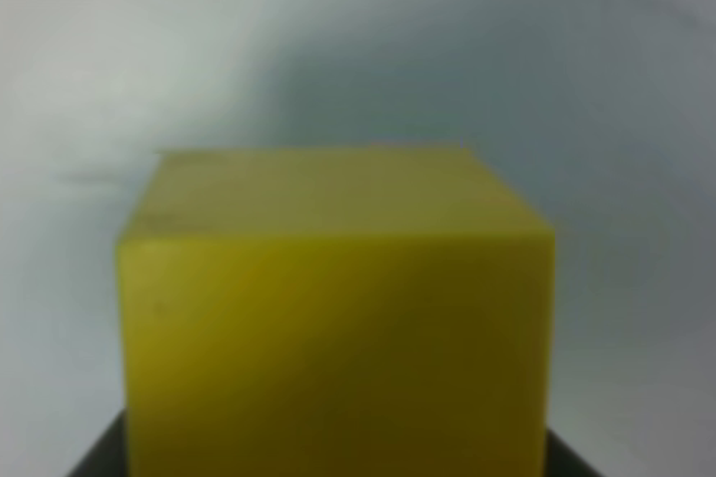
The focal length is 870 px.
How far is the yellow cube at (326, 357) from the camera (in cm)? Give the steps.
Physical span ≈ 4.2 cm
Opposite edges: (124, 357), (548, 357)
Apparent span = 548 - 124 = 424 px
Distance = focal length · physical span / apparent span = 870 · 4.2 / 424 = 8.6 cm
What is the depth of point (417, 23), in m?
0.164
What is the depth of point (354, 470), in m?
0.089
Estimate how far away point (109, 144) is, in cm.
17.1
